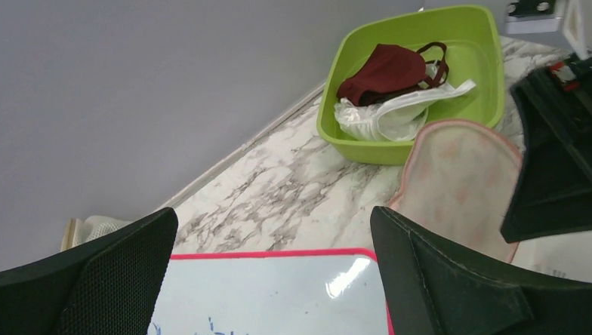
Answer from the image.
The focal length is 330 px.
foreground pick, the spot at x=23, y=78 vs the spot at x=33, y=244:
the spot at x=23, y=78
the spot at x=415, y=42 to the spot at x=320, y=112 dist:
29.9 centimeters
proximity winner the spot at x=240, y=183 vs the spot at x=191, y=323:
the spot at x=191, y=323
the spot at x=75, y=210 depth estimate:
60.1 centimeters
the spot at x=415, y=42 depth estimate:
70.0 centimeters
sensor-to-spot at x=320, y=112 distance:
57.2 centimeters
